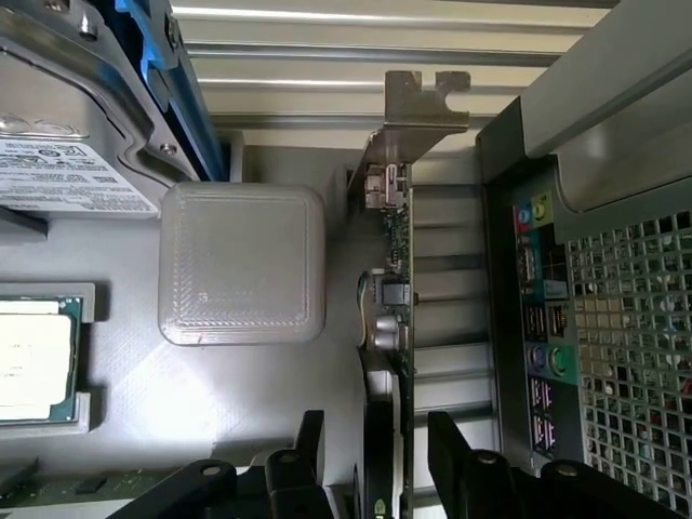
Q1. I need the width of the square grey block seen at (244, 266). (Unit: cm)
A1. Best guess: 2.8 cm.

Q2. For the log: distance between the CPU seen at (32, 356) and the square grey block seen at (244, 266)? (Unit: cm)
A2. It comes to 16.2 cm.

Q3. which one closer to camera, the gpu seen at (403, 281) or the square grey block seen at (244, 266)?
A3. The square grey block is in front.

